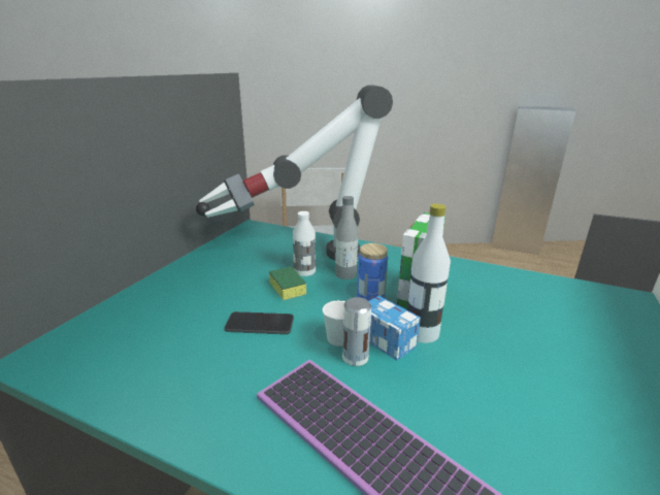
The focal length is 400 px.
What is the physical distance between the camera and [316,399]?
0.706 m

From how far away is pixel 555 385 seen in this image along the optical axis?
0.766 metres

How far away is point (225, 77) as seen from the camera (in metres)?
1.285

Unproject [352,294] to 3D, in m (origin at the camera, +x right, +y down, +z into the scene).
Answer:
(0.058, 0.123, 1.057)

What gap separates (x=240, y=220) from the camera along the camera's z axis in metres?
1.503

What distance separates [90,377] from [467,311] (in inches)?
32.78

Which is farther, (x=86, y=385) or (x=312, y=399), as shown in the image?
(x=86, y=385)

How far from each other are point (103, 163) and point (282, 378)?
65.9 cm

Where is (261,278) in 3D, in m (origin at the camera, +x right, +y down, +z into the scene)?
(-0.192, 0.088, 1.128)

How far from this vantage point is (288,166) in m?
1.140

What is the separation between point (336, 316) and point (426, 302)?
0.650 ft

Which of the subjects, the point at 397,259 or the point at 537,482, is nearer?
the point at 537,482

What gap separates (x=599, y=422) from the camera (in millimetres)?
687

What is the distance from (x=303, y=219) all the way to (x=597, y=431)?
769mm

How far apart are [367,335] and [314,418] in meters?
0.189

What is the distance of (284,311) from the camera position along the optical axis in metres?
0.981

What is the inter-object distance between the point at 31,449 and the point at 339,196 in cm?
97.0

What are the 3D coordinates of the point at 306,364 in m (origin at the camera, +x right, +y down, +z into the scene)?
(-0.045, 0.229, 0.787)

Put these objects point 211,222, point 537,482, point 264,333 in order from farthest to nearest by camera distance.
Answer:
point 211,222 → point 264,333 → point 537,482

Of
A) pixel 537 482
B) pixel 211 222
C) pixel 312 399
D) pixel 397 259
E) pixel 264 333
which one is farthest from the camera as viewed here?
pixel 211 222

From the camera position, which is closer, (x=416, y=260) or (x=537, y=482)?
(x=537, y=482)

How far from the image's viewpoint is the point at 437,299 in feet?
2.737

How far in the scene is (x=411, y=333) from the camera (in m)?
0.830
